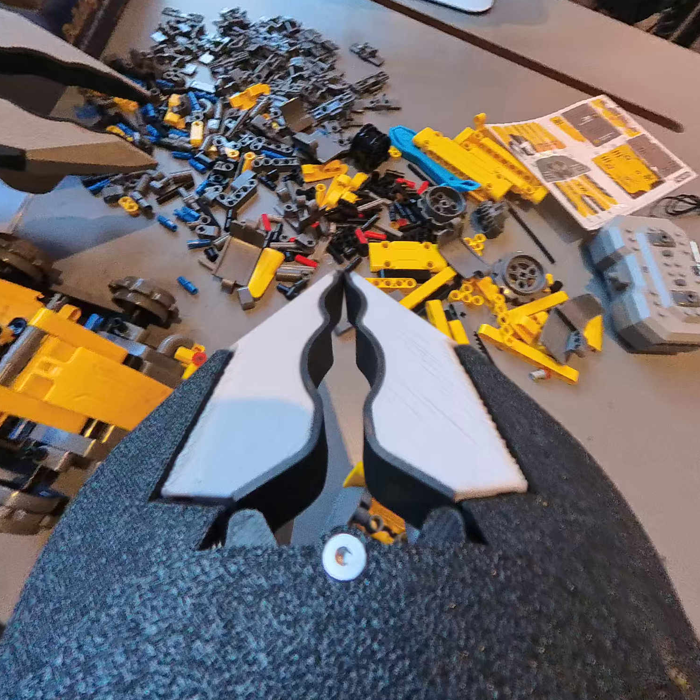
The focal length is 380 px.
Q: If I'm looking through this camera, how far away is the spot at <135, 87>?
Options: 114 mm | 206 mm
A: 206 mm
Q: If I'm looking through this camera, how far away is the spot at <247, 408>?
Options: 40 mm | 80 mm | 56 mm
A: 80 mm
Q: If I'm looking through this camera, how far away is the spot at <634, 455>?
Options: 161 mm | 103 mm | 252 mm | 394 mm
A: 252 mm
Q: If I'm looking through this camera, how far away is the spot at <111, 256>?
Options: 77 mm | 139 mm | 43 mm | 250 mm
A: 250 mm
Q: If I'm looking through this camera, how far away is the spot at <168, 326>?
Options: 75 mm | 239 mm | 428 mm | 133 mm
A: 239 mm
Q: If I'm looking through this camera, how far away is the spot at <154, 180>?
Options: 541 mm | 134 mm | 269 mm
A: 269 mm
